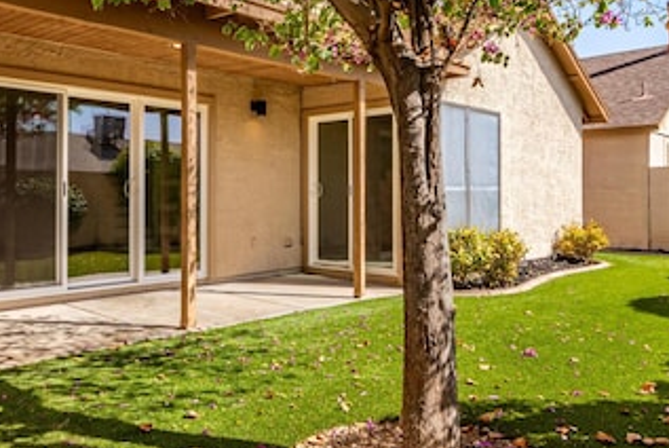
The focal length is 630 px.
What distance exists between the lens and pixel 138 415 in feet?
13.8

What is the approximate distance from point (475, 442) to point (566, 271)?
848cm

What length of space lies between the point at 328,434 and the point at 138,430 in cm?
120

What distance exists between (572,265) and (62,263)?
9531mm

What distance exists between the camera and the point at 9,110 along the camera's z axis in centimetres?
717

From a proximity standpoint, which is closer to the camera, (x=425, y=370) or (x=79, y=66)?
(x=425, y=370)

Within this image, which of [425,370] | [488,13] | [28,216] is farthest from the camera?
[28,216]

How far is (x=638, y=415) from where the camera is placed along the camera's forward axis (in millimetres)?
4539

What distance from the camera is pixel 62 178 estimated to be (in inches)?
301

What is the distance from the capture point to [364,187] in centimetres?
973

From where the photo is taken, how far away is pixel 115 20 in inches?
233

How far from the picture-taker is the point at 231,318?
7.28 m

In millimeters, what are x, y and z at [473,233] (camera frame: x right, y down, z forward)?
(2100, 125, 10037)

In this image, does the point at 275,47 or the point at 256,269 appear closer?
the point at 275,47

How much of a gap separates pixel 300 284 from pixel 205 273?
149cm

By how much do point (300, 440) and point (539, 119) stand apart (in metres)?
11.2

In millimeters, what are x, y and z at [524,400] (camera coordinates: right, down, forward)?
(1338, 1256, 4791)

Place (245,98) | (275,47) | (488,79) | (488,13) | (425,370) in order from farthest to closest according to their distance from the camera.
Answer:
1. (488,79)
2. (245,98)
3. (275,47)
4. (488,13)
5. (425,370)

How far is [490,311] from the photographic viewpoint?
7.84 m

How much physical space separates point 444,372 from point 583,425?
146 centimetres

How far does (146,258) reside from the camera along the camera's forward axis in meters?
8.81

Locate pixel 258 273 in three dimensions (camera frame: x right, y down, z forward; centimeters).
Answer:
(-130, 81, 1047)

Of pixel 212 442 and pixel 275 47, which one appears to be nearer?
pixel 212 442
